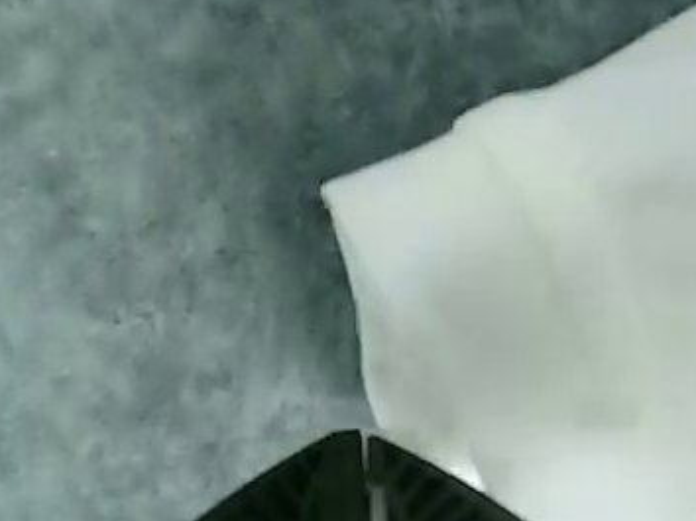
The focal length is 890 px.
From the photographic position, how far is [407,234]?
11.8 centimetres

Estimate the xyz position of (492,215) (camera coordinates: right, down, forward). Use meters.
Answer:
(0.019, -0.006, 0.118)

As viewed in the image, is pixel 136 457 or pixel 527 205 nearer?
pixel 527 205

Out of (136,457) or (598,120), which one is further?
(136,457)

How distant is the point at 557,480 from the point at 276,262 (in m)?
0.054

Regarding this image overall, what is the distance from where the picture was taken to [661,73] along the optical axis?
113 mm

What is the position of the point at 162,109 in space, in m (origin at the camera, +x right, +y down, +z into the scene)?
(-0.025, -0.020, 0.123)

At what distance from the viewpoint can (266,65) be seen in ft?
0.395

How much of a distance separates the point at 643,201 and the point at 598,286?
0.043 feet

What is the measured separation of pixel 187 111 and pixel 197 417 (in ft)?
0.155

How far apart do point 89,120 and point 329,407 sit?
5.4cm

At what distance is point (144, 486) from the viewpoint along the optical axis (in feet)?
0.471

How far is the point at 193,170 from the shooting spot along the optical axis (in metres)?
0.126

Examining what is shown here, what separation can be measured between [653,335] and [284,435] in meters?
0.058

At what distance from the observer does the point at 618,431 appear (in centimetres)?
12.8

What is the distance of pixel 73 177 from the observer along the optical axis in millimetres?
127

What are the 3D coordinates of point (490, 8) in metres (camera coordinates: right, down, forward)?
(0.019, -0.033, 0.116)

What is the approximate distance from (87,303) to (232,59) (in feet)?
0.138

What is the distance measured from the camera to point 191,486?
143 millimetres

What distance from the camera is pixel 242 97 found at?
0.122 meters
